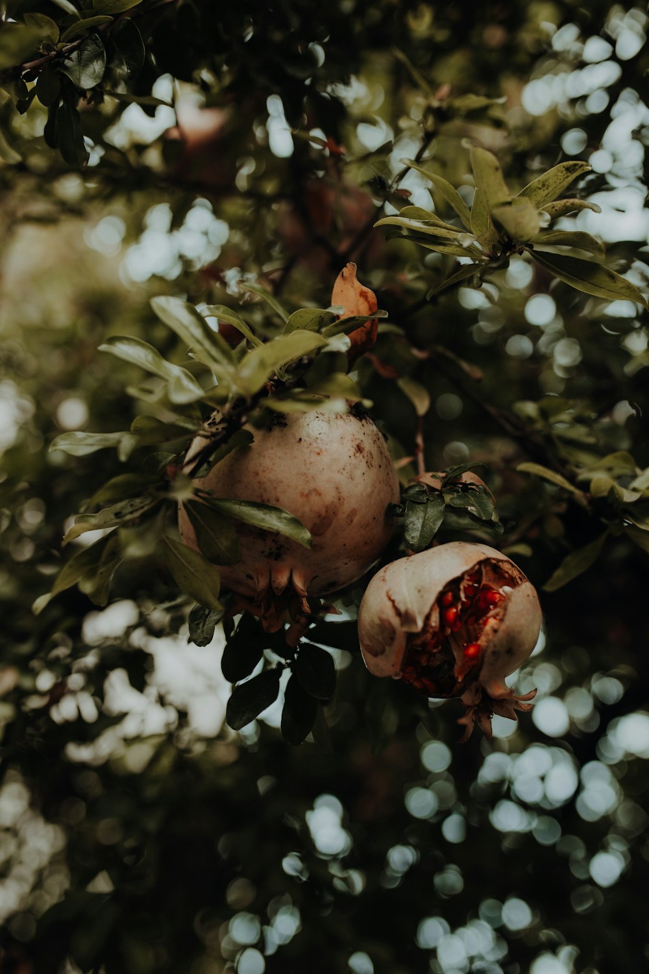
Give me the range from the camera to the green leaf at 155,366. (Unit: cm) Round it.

Roughly 40 cm.

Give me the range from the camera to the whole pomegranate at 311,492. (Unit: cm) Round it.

Roughly 43 cm.

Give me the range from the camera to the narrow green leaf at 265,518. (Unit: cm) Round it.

Roughly 40 cm.

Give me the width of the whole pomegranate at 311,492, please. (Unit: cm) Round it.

Roughly 9 cm.

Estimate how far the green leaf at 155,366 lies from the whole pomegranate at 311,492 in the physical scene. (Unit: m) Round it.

Roughly 0.08 m.

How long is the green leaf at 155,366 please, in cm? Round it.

Roughly 4 cm.

